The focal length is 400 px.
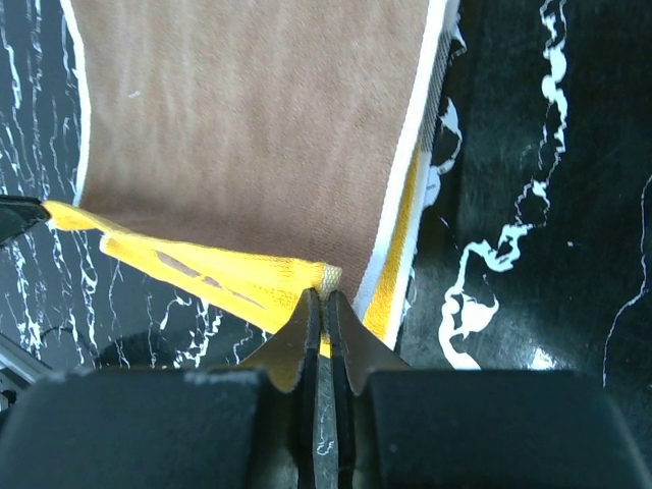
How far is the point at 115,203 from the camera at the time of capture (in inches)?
10.66

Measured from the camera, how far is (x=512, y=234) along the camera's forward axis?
0.532 ft

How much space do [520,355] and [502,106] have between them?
0.103 m

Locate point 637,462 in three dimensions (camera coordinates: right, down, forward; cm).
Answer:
(2.3, 1.6, 3.0)

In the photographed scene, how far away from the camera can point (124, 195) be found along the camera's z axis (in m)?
0.268

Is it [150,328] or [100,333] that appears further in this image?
[100,333]

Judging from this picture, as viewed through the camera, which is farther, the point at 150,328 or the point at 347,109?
the point at 150,328

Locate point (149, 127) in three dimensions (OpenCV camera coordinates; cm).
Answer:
(-11.6, -7.8, 25.5)

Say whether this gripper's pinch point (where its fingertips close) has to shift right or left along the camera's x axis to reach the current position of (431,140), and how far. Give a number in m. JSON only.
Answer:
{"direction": "right", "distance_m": 0.046}

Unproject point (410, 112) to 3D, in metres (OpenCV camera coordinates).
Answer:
(0.035, -0.059, 0.173)

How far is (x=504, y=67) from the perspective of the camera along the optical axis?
0.152 meters

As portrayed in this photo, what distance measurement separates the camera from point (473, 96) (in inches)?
6.29

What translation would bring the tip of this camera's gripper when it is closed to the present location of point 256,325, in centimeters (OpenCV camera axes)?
(-4.5, 2.9, 10.3)

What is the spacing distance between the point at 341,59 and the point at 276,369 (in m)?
0.157

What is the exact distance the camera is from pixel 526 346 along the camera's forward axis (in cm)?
16.8

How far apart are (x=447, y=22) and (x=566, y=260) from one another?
0.105 m

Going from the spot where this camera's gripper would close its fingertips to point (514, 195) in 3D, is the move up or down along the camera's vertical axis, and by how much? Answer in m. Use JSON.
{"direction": "up", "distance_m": 0.041}

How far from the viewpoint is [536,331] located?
0.165 metres

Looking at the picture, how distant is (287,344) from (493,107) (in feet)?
0.411

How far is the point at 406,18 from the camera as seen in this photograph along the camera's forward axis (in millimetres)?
167

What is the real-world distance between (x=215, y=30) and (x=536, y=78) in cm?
16.7

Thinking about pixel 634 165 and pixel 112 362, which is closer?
pixel 634 165

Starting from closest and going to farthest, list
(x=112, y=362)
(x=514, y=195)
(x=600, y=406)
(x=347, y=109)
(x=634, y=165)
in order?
(x=600, y=406) → (x=634, y=165) → (x=514, y=195) → (x=347, y=109) → (x=112, y=362)

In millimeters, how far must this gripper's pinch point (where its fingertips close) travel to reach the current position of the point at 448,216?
68

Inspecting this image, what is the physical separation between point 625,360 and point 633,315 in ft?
0.060

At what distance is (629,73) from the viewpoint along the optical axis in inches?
5.23

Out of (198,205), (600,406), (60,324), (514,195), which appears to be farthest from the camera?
(60,324)
